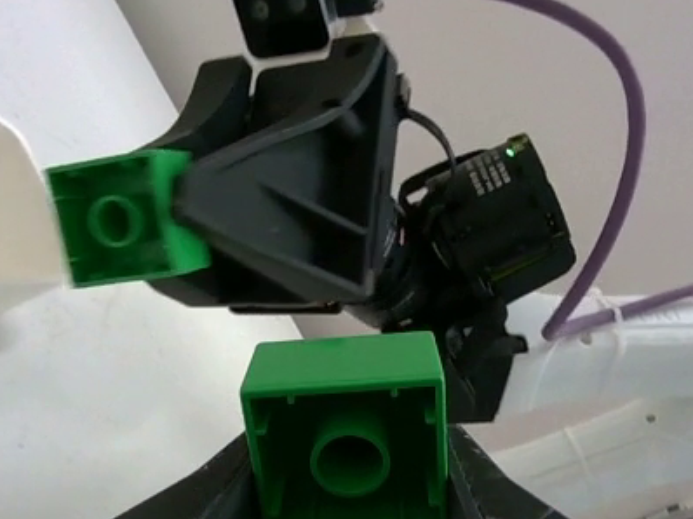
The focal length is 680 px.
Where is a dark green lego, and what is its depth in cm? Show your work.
Pixel: (345, 417)
Edges: (250, 449), (446, 435)
Apparent span = sqrt((446 - 250)^2 + (449 - 435)^2) = 196 px
Physical span: about 3.4 cm
Distance from the camera = focal length * physical span / apparent span = 680 * 3.4 / 196 = 11.8 cm
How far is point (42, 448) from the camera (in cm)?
36.8
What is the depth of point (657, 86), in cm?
71.9
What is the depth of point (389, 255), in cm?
30.7
